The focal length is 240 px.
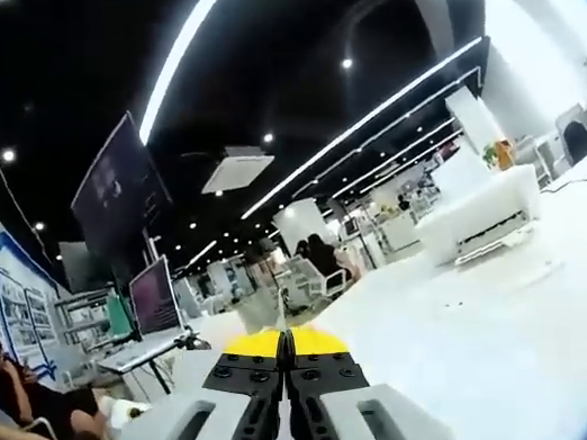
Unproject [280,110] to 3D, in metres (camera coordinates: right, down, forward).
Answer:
(-0.172, -1.543, 3.101)

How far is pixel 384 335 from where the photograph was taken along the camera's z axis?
412mm

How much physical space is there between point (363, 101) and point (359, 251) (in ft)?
8.390

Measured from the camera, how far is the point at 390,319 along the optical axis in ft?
1.560

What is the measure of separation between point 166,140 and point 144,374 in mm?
2573

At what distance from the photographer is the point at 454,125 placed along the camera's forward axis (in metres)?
4.409

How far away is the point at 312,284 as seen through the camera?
319.3 centimetres

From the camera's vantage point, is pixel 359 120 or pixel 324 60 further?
pixel 359 120

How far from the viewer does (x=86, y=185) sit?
2.215 ft

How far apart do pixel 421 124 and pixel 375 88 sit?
2345 millimetres

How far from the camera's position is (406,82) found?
3.308 m

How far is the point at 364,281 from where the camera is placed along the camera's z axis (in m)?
0.960

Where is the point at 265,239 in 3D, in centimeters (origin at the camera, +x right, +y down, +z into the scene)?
(-57.3, 39.9, 491.6)

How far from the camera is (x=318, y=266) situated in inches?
120.93

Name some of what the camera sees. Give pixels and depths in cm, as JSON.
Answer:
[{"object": "monitor", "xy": [154, 298], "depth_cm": 66.0}, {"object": "white block", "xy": [480, 220], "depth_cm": 52.0}]

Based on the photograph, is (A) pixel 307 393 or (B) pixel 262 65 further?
(B) pixel 262 65

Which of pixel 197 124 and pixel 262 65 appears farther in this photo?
pixel 197 124

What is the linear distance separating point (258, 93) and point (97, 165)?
2.410 m
